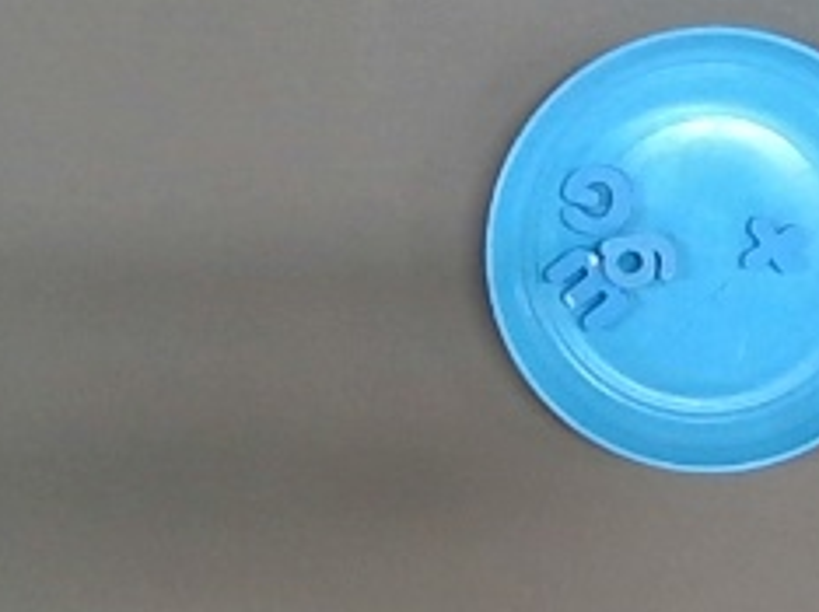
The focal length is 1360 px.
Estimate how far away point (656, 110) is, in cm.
60.1
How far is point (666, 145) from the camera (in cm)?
60.5
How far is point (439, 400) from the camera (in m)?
0.633
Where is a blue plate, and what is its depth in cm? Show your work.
Position in the image: (712, 253)
Endpoints: (712, 26), (712, 470)
Span in pixels = 470 − 26 = 444 px
Real span ≈ 19.8 cm
Distance from the camera = focal length × real span / span in pixels = 1360 × 19.8 / 444 = 60.6 cm
